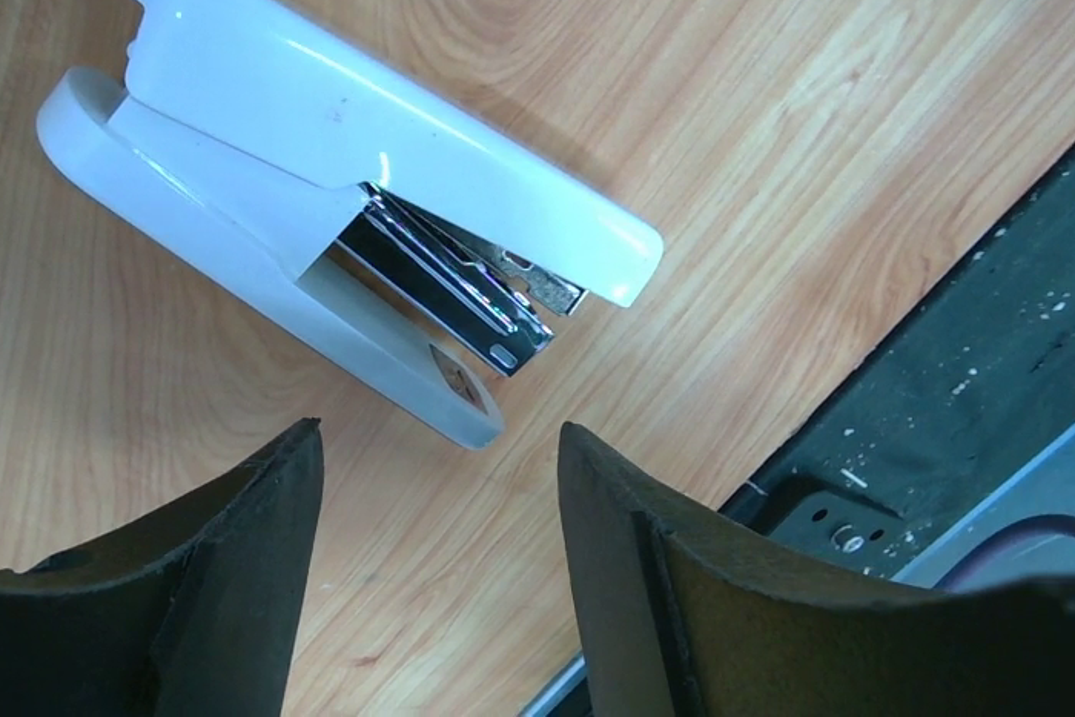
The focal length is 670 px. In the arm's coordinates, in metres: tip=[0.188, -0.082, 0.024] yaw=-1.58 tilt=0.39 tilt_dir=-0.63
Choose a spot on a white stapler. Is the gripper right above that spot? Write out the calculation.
White stapler: at (267, 149)
Going straight down, the gripper lands at: (438, 432)
Error right in the picture ~ -0.029 m
Error up in the picture ~ 0.068 m
Picture right, in the arm's axes = (cos(yaw), sin(yaw)) = (cos(-1.58), sin(-1.58)) = (-0.009, -1.000)
Picture up, in the arm's axes = (-sin(yaw), cos(yaw)) = (1.000, -0.009)
Move = error right * picture right + error up * picture up = -0.029 * (-0.009, -1.000) + 0.068 * (1.000, -0.009) = (0.068, 0.028) m
Goal = tip + move = (0.188, -0.082) + (0.068, 0.028) = (0.256, -0.054) m
Distance to move = sqrt(0.068**2 + 0.028**2) = 0.074 m
Lined up (within 0.02 m)? 0.074 >= 0.02, so no
